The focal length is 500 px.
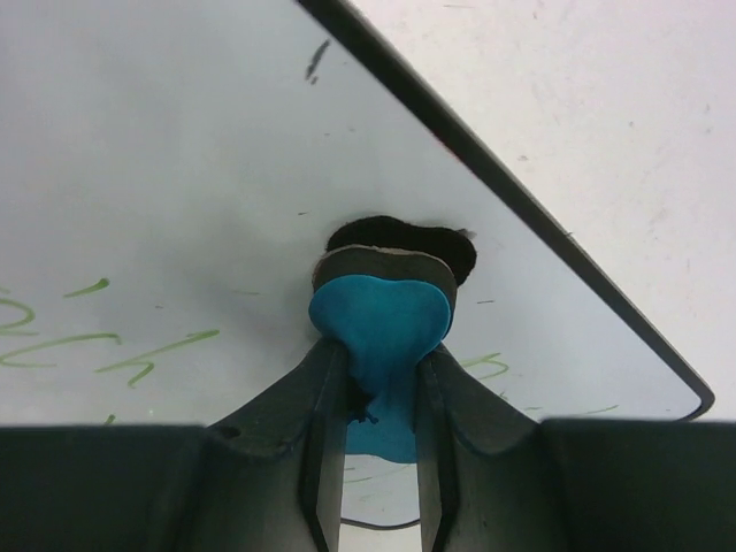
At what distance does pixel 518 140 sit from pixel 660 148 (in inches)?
5.08

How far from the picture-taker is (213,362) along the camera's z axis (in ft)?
0.538

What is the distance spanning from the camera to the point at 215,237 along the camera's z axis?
0.127 metres

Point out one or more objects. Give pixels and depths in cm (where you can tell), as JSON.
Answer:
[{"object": "whiteboard", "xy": [137, 138]}, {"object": "blue eraser", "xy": [378, 311], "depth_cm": 11.6}]

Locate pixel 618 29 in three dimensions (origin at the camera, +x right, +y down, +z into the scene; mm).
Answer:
(166, -163, 320)

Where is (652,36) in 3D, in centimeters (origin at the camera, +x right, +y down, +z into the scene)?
(19.6, -16.5, 33.2)

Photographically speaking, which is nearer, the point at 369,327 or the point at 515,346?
the point at 369,327

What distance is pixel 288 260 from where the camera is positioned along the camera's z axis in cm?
13.4

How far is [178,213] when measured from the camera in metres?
0.120

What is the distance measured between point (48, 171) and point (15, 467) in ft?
0.319

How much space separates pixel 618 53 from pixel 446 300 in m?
0.300

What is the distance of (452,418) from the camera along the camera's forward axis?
0.080 meters

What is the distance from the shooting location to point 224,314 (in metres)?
0.147

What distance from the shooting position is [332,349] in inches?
4.73

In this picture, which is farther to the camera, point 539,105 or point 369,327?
point 539,105

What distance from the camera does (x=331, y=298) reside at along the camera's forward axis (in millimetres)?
116

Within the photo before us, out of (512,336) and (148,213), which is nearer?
(148,213)

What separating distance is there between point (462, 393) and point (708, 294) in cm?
40.9
